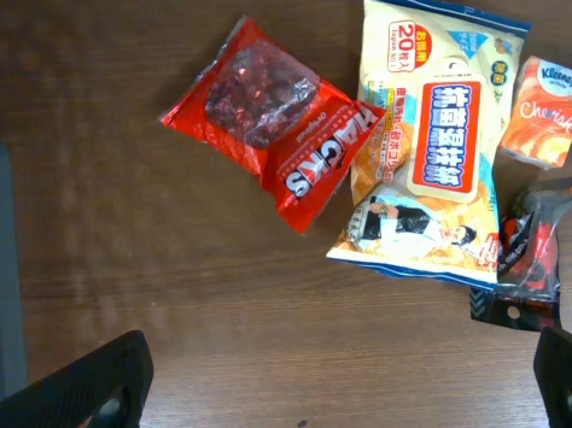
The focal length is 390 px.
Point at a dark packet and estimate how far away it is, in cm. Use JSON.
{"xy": [518, 306], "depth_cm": 31.8}
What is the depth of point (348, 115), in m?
0.30
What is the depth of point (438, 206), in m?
0.28
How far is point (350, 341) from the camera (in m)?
0.34
